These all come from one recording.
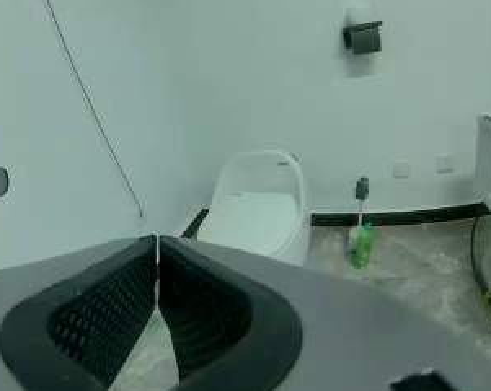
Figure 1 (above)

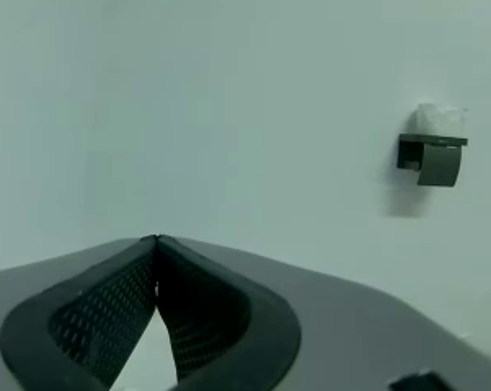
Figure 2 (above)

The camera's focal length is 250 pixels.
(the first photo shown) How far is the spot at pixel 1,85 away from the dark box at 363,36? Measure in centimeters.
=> I'd say 144.7 cm.
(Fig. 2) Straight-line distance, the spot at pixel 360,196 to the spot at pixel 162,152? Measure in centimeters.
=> 62.9 cm
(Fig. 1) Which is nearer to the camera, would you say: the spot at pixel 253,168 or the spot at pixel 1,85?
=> The spot at pixel 1,85 is closer.
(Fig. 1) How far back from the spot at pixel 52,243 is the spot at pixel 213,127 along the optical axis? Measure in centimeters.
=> Roughly 75.3 cm farther from the camera.
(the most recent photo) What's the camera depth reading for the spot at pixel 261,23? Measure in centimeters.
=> I'd estimate 65.4 cm.
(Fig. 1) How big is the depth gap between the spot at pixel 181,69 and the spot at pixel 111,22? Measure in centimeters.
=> Looks like 46.9 cm.
